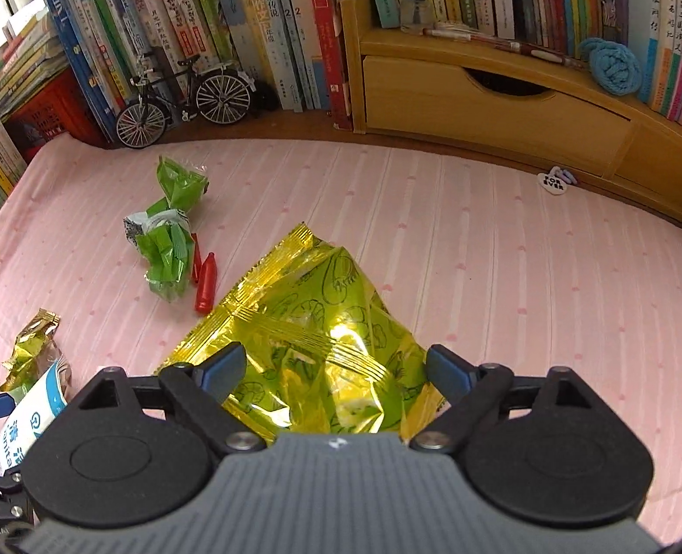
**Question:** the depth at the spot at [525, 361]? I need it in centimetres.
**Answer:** 16.6 centimetres

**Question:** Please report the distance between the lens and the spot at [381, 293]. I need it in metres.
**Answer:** 0.199 metres

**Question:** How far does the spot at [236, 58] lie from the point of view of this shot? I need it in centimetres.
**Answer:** 27.9 centimetres

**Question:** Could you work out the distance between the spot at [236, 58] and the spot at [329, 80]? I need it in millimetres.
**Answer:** 122 millimetres

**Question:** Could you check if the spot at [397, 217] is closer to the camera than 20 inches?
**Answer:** yep

